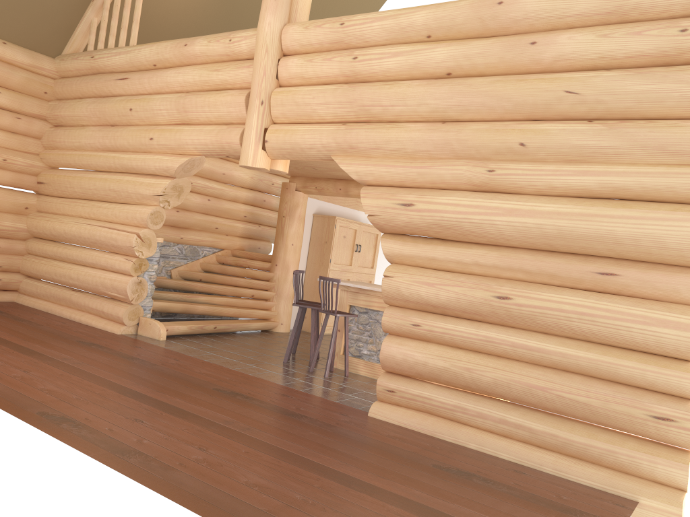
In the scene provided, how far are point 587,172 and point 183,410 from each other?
4.27 meters

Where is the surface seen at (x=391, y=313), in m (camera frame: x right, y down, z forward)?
(0.49, 0.58, 6.36)

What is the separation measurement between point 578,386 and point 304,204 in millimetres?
7381

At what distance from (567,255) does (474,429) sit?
1870 millimetres

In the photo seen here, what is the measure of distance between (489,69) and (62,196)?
7.83 meters

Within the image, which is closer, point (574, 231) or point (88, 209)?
point (574, 231)

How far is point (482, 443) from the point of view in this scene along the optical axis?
5599 mm

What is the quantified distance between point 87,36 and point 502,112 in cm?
805

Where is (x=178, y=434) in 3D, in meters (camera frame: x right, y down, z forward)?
(-1.36, 1.43, 4.86)

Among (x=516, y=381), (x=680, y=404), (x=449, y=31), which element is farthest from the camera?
(x=449, y=31)

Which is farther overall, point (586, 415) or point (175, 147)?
point (175, 147)

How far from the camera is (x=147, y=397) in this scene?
580 cm

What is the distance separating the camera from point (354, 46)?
23.2ft

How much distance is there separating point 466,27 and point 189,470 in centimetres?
498

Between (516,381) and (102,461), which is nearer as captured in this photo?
(102,461)

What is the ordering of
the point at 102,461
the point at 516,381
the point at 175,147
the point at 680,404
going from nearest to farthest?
1. the point at 102,461
2. the point at 680,404
3. the point at 516,381
4. the point at 175,147

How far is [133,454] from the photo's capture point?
4.29 m

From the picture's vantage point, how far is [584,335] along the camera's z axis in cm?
527

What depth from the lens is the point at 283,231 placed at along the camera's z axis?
1161 cm

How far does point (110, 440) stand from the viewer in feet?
14.8

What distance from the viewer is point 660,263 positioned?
512 centimetres

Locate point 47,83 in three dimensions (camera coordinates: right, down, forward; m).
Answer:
(-5.25, -3.08, 10.54)

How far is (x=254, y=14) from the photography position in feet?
40.5
